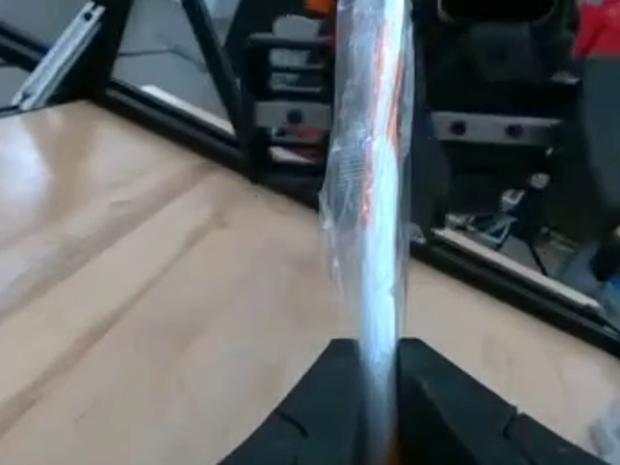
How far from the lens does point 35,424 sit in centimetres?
27.6

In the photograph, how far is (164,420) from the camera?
312mm

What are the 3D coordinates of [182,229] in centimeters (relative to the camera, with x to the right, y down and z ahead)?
(-11.3, -0.2, 51.8)

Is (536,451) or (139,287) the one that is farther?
(139,287)

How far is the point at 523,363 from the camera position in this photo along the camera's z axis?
563 mm

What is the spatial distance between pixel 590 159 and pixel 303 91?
0.104 metres

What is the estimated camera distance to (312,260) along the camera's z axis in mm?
573

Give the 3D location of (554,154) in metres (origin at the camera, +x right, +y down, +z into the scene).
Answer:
(0.088, -0.028, 0.209)

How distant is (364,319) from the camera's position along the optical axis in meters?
0.100

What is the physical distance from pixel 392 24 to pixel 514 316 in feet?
1.993

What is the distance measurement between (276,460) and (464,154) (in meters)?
0.179

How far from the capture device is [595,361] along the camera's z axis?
2.117 ft

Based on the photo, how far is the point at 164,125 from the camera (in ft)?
2.318

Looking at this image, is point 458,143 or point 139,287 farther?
point 139,287

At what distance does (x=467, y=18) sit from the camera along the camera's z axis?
217mm

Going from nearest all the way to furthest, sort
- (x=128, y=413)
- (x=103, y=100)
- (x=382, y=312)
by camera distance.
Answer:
(x=382, y=312) < (x=128, y=413) < (x=103, y=100)

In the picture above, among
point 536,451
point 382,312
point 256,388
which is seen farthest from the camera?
point 256,388

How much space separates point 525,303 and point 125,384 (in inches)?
20.18

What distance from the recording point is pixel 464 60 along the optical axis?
215 mm

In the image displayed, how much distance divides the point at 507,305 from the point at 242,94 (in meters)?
0.550

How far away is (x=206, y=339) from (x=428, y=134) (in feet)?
0.871

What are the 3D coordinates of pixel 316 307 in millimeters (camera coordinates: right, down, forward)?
(5, 64, 492)

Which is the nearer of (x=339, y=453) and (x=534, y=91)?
(x=339, y=453)
